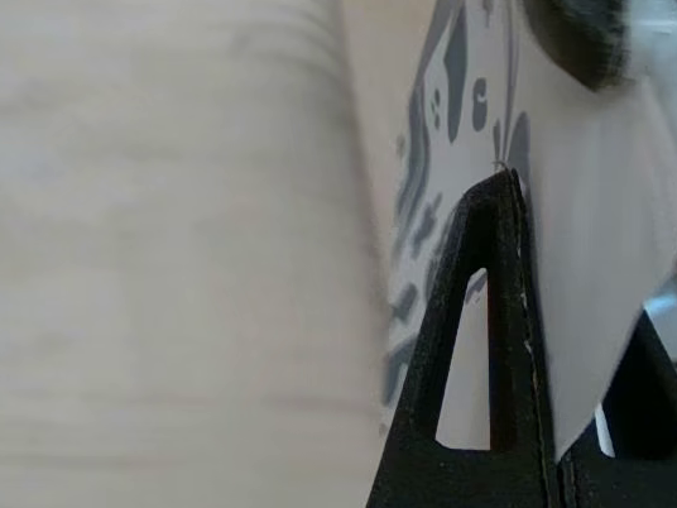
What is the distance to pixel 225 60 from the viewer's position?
328mm

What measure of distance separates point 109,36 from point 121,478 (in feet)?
0.566

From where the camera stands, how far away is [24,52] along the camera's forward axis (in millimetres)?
330

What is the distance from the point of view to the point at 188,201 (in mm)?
299

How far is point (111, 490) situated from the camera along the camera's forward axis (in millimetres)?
254

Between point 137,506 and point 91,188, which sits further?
point 91,188

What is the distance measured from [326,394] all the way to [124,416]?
0.061 metres

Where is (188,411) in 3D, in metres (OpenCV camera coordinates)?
(-0.045, 0.048, 0.264)

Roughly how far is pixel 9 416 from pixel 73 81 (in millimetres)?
128

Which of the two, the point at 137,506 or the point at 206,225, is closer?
the point at 137,506

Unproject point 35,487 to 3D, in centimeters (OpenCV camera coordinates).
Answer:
(-8.7, 6.8, 25.6)

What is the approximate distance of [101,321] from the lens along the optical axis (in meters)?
0.279

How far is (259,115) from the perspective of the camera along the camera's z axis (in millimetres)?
316

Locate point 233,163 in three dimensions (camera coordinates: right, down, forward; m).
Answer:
(-0.037, -0.033, 0.306)

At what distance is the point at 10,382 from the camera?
270mm

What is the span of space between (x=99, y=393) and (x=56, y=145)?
9.7cm

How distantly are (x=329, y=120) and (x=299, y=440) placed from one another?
12.5cm

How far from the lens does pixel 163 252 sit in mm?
290

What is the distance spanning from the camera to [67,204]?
0.982ft

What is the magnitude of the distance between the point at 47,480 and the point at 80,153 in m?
0.115
